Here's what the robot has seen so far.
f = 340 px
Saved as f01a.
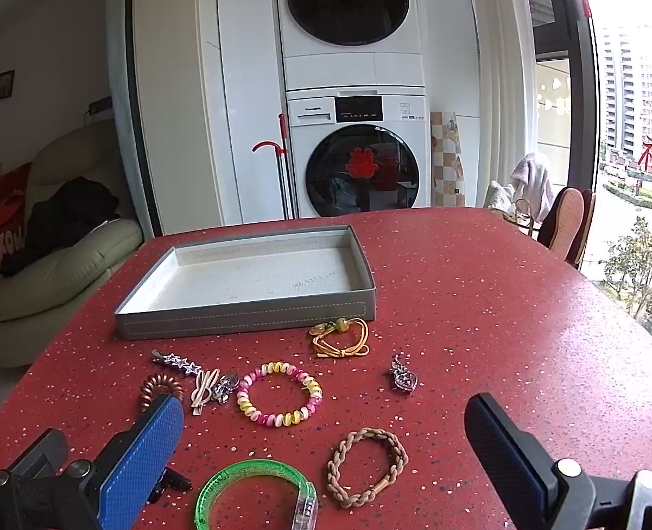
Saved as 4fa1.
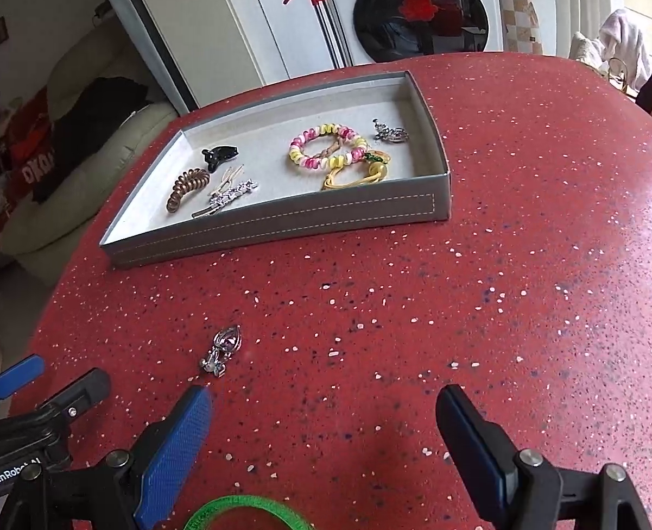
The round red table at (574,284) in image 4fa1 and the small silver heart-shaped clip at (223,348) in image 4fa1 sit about eight inches from each other.
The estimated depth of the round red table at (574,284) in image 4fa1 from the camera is six inches.
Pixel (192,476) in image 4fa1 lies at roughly six inches from the camera.
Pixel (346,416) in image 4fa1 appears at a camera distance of six inches.
